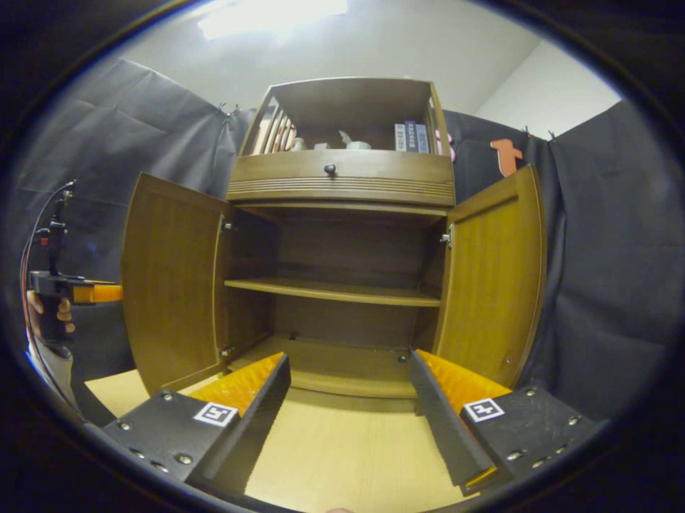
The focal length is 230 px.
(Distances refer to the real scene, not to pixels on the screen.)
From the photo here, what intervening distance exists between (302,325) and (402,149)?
2.801 ft

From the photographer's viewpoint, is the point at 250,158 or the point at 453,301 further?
the point at 250,158

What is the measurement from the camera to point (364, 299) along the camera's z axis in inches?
19.06

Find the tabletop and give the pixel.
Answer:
[346, 455]

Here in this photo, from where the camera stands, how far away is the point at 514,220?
224 mm

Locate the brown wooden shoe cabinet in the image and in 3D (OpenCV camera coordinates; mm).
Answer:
[342,187], at (-1, -178, 491)

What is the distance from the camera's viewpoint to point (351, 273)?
33.04 inches

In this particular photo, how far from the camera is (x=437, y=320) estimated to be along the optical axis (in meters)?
0.507

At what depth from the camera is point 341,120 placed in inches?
33.48

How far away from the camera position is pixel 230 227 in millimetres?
527

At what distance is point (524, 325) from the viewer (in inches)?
7.15

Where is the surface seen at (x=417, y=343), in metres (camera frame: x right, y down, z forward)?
(0.252, 0.332, 0.692)

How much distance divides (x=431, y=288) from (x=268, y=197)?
510 mm

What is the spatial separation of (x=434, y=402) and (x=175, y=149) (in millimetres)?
1112

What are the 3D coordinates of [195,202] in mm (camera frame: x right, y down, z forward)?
(-322, -136, 412)

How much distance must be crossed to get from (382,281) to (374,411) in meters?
0.510

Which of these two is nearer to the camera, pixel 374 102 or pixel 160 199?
pixel 160 199

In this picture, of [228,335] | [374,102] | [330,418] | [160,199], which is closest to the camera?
[160,199]

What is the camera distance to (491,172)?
0.829m
